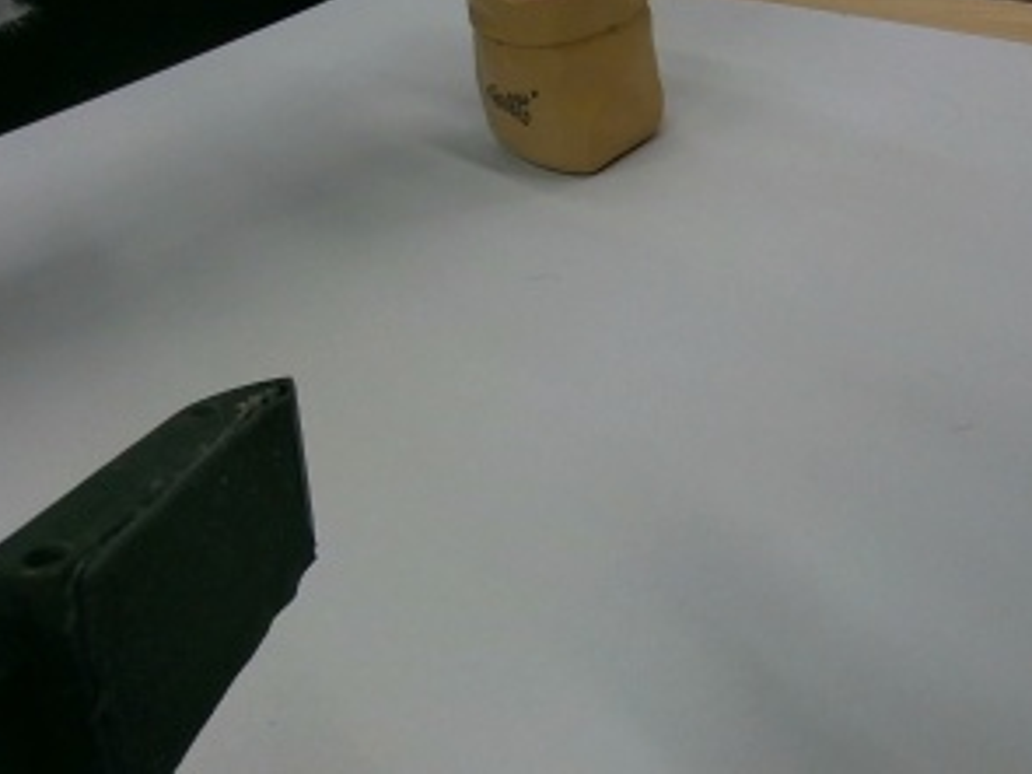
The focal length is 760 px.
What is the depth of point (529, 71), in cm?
30.1
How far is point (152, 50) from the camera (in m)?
0.78
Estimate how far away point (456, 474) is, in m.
0.22
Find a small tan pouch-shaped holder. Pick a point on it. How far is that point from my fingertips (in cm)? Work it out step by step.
Where the fingertips would meet: at (667, 397), depth ≈ 11.2 cm
Small tan pouch-shaped holder: at (564, 47), depth ≈ 29.4 cm
Forward = object depth − fingertip depth = 29.4 − 11.2 = 18.2 cm
Right of the fingertips ≈ -2.5 cm
Down from the fingertips ≈ -12.5 cm
Straight-line distance = √(forward² + right² + down²) = √(18.2² + (-2.5)² + (-12.5)²) = 22.2 cm
